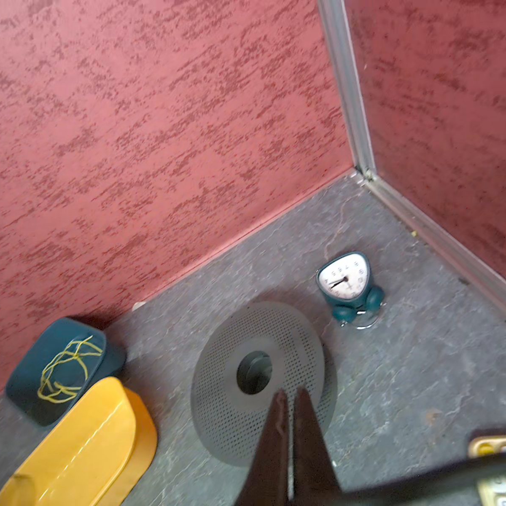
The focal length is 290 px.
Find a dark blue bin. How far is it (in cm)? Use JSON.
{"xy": [103, 366], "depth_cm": 52.5}
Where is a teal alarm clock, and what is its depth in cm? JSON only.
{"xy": [354, 297], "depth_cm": 41.1}
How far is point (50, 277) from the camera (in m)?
0.576
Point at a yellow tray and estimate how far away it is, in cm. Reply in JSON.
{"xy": [92, 457], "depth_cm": 47.7}
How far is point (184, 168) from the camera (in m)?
0.544
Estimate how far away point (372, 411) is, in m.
0.367
